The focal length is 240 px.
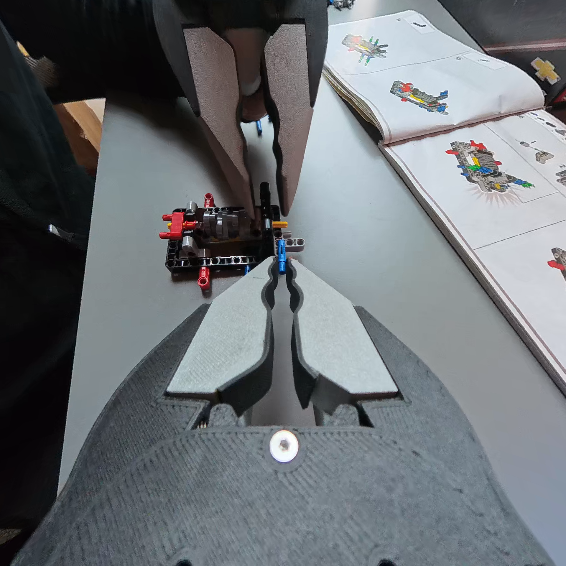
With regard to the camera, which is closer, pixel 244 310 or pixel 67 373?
pixel 244 310

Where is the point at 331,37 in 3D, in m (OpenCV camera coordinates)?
(0.067, -0.341, 0.330)

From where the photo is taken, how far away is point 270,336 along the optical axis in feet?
0.271

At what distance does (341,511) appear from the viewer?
4.1cm

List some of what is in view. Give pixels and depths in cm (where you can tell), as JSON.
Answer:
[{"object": "blue pin", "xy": [281, 260]}, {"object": "light grey holed beam", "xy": [292, 243], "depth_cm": 18.1}]

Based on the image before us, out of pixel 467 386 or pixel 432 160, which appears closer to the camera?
pixel 467 386

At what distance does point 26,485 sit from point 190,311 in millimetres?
234

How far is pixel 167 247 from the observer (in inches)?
7.05

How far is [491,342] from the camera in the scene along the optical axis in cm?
16.1

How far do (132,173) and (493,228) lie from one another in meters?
0.325

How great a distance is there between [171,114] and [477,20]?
1.397ft

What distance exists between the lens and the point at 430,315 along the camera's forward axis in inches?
6.65

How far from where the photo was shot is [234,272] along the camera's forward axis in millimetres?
184

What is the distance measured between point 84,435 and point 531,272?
321 mm

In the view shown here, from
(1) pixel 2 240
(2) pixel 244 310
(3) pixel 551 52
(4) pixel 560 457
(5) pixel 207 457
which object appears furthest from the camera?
(3) pixel 551 52

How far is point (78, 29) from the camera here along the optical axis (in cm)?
22.4

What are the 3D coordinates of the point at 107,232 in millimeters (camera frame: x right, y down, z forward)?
(-149, -43, 201)

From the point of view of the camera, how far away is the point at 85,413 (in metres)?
0.145
